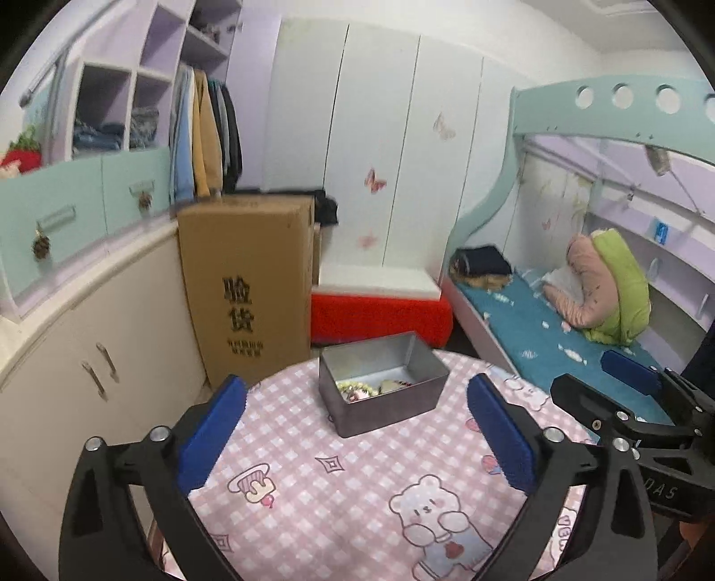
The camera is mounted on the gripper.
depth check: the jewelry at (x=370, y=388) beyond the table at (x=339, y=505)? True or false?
true

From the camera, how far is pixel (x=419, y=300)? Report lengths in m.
1.405

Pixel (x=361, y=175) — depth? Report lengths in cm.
140.4

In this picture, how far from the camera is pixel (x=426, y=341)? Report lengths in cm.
151.0

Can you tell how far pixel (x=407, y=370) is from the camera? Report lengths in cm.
41.6

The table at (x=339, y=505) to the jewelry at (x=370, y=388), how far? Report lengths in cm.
17.4

